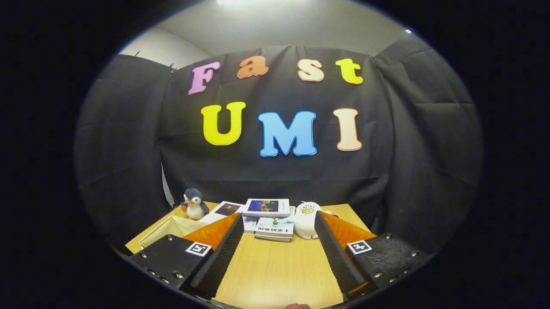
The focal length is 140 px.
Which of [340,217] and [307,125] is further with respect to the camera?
[307,125]

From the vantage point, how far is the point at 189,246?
62 millimetres

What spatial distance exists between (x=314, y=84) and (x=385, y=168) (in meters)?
0.798

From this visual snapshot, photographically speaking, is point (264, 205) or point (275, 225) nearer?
point (275, 225)

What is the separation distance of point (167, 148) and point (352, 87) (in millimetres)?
1551

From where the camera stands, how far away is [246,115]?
2.815ft

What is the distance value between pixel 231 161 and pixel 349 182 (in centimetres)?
80.3

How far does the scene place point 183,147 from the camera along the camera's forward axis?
93.1cm

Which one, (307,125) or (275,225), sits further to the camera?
(307,125)

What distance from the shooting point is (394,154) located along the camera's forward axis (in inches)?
27.90

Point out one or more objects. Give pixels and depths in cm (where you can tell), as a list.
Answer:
- wooden table (275, 270)
- penguin toy (194, 204): 59.5 cm

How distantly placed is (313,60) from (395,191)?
45.41 inches

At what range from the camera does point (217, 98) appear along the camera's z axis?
84.7cm

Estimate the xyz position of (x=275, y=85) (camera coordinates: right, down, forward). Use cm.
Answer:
(-2.5, -55.8, 79.7)

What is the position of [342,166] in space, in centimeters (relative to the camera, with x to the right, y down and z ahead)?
(40.8, 5.0, 84.2)

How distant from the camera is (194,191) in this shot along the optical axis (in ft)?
2.047

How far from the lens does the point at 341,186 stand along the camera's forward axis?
855 mm

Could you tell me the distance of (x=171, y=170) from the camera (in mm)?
968
